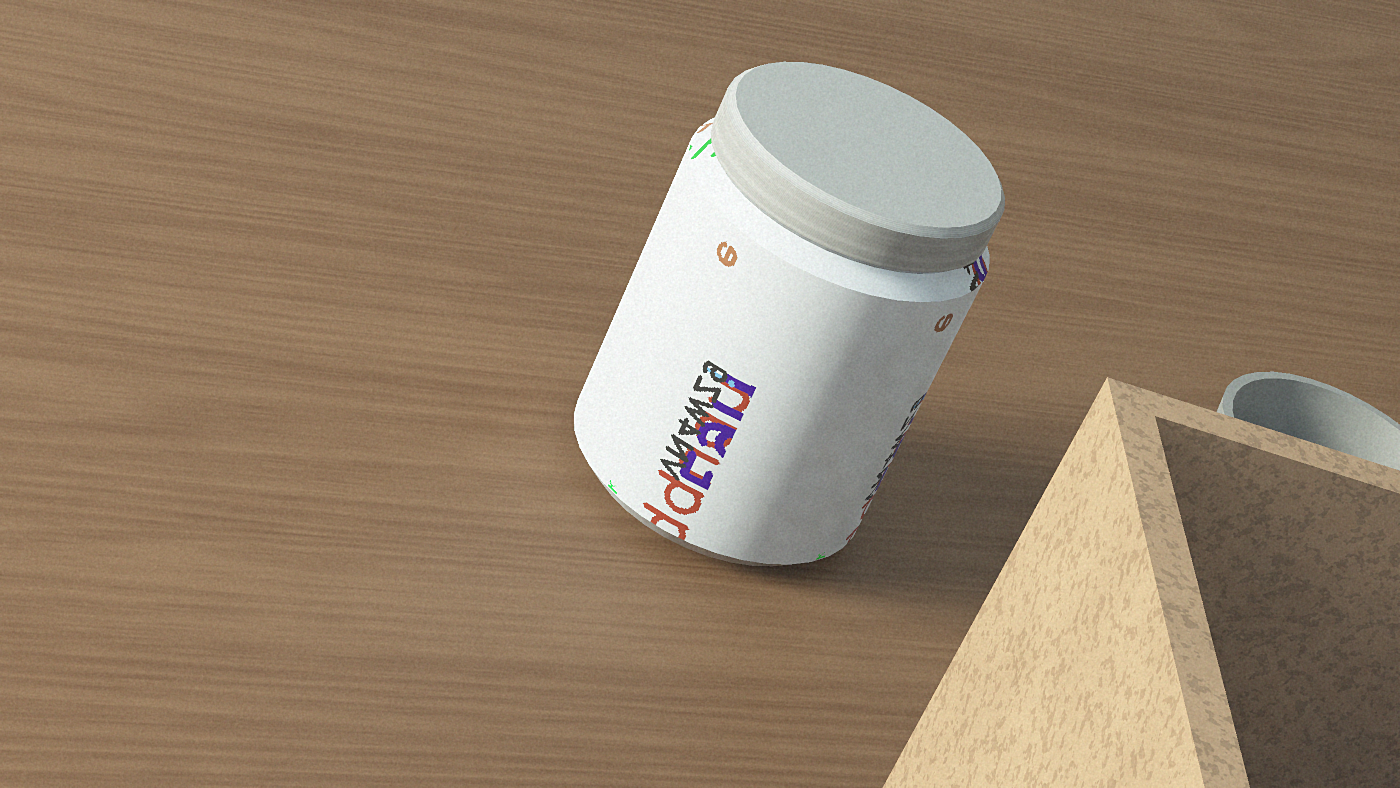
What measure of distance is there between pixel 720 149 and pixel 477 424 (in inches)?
4.37

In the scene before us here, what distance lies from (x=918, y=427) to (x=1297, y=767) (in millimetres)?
372

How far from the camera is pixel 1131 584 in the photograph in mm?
488

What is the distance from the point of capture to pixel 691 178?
80.0 cm

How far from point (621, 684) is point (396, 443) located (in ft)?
0.326

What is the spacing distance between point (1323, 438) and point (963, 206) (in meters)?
0.141

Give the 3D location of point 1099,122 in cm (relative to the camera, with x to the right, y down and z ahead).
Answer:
(15.3, -10.4, 116.5)

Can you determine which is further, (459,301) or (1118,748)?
(459,301)

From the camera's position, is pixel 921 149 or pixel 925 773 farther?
pixel 921 149

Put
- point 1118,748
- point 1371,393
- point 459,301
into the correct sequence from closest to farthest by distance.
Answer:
point 1118,748
point 459,301
point 1371,393

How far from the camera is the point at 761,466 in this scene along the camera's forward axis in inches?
31.90

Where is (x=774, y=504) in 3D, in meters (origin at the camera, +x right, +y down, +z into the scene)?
(0.020, 0.030, 0.818)

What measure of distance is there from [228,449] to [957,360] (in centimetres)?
27.6

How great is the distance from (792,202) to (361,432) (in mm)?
137

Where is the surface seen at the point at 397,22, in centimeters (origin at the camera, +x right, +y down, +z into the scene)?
(-10.1, -12.5, 101.8)

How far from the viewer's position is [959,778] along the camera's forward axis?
538 mm

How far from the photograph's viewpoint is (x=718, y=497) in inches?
32.15

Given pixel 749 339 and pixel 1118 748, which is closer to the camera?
pixel 1118 748

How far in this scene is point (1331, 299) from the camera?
1114 millimetres

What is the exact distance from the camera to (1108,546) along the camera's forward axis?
0.502m

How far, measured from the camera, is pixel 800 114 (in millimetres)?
804

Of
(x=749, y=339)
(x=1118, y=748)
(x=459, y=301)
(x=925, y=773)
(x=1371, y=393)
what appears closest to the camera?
(x=1118, y=748)

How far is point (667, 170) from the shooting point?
1005mm
